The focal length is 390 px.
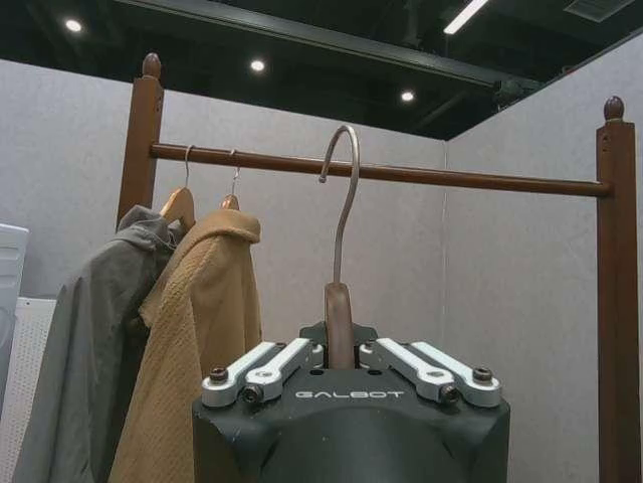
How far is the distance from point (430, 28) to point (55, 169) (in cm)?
426.9

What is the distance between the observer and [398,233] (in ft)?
7.914

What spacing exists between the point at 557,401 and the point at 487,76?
4299mm

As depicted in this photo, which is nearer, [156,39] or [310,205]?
[310,205]

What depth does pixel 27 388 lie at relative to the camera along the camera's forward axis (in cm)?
154.0

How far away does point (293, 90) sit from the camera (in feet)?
19.378

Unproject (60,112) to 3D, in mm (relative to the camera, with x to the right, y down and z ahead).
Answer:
(-1351, -696, 2048)

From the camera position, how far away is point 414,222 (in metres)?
2.442

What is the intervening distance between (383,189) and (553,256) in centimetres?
114.0

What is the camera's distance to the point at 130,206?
60.5 centimetres

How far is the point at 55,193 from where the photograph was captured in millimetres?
1995

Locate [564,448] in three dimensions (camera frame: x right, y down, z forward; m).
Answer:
(0.808, 0.669, 1.291)

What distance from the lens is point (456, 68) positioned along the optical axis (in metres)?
4.510

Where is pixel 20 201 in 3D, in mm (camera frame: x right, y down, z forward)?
(-1494, -216, 1959)

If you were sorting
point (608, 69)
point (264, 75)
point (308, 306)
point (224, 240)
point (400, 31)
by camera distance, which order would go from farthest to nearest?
point (264, 75) > point (400, 31) > point (308, 306) > point (608, 69) > point (224, 240)

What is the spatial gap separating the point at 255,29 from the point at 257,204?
270.6 centimetres

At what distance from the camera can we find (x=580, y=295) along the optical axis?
1301 millimetres

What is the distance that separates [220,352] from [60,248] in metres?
1.891

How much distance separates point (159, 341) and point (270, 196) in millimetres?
1884

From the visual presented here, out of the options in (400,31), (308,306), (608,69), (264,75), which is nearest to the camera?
(608,69)

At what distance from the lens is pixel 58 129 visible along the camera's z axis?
2.039 m

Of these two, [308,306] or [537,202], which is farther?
[308,306]

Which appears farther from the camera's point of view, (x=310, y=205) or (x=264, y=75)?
(x=264, y=75)
